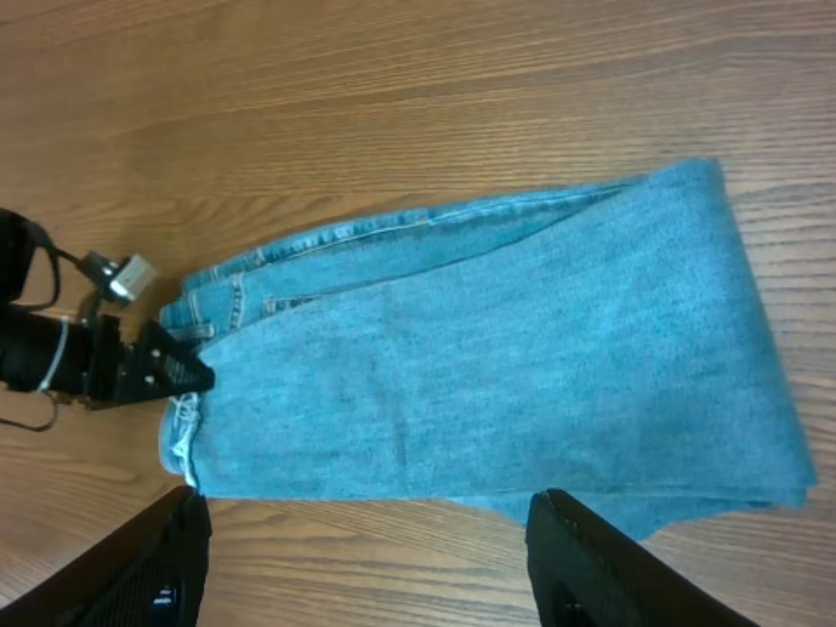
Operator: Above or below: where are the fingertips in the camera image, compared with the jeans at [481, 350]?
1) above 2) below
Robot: 2
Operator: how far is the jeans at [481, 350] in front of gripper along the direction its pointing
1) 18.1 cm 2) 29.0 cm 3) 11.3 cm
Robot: 2
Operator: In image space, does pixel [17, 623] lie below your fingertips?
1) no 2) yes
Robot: 2
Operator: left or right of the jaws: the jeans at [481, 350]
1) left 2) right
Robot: 2
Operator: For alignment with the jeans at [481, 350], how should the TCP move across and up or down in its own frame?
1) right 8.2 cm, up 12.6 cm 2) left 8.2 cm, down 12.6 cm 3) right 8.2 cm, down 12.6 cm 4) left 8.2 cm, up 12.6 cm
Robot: 3
